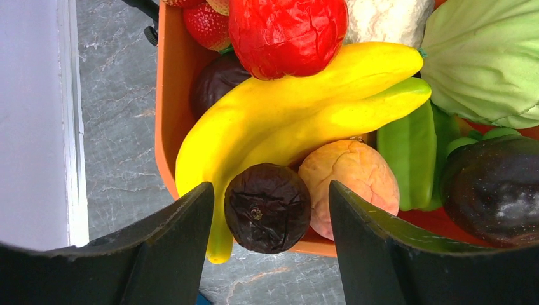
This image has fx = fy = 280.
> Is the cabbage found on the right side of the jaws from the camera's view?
Yes.
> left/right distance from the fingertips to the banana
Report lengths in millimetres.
right: 12
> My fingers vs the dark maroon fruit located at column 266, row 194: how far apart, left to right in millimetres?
left: 2
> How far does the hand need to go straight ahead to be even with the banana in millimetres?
40
